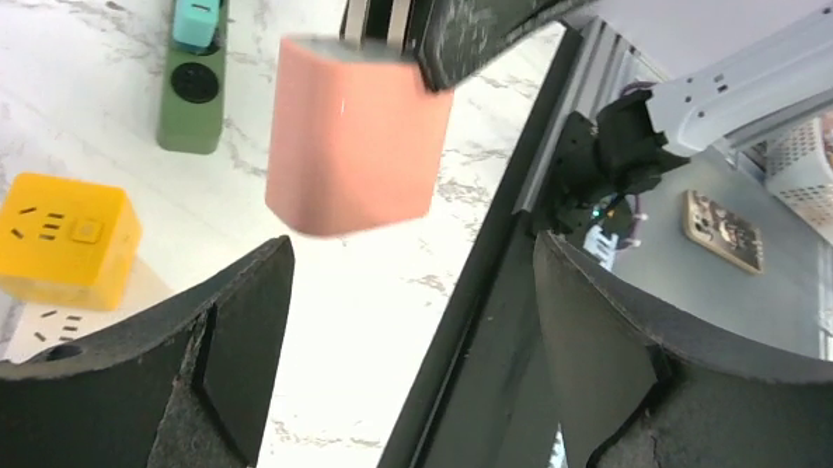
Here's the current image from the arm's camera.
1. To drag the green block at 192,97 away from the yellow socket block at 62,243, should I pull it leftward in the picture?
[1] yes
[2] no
2
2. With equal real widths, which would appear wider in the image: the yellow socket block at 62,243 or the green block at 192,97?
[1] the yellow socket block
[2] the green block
1
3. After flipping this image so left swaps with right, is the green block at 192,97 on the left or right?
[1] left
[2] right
2
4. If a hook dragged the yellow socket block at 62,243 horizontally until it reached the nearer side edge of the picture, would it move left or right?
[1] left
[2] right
1
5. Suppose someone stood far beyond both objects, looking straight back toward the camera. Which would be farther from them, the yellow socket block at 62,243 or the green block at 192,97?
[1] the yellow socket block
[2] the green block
1
